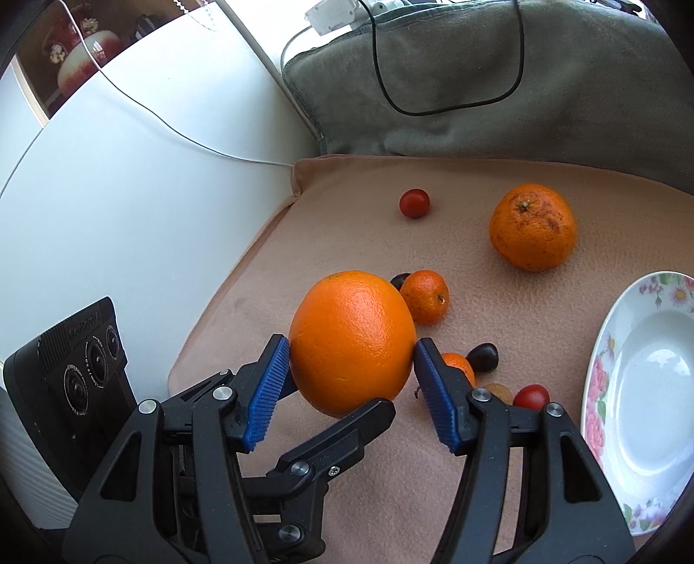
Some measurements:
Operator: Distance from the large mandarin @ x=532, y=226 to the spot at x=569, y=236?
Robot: 3.2 cm.
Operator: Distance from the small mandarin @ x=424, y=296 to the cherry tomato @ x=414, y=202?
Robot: 12.2 cm.
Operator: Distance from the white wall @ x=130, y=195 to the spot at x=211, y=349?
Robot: 22.7 cm.
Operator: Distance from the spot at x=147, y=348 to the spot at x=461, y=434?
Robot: 40.3 cm.
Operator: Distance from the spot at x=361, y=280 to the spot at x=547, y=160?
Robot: 25.2 cm.
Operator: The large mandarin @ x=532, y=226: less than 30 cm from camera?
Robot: Yep.
